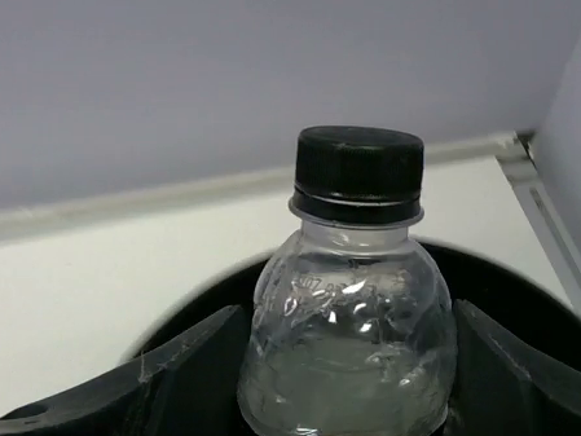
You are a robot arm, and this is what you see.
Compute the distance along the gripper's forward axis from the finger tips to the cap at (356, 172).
Close to 0.5 inches.

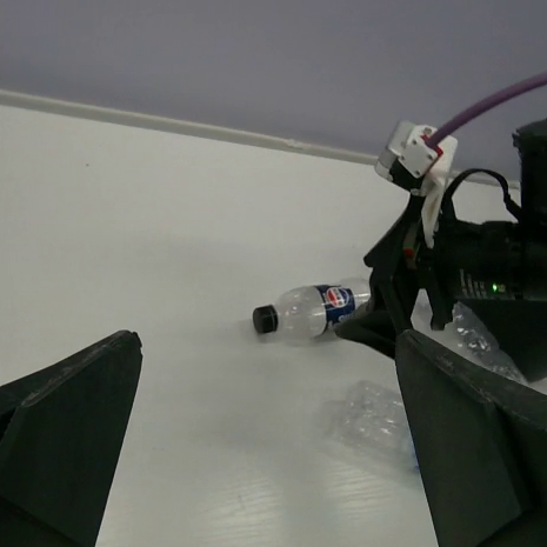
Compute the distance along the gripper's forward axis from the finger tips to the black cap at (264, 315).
Close to 8.1 inches.

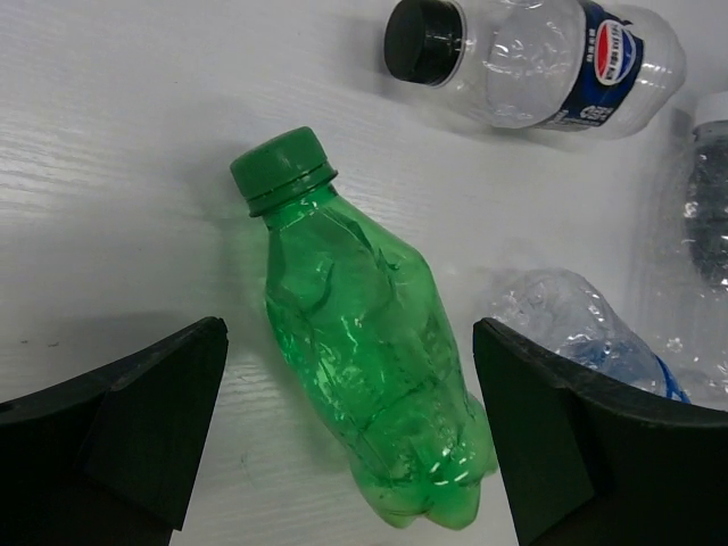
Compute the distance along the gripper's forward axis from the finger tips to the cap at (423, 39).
Close to 3.3 inches.

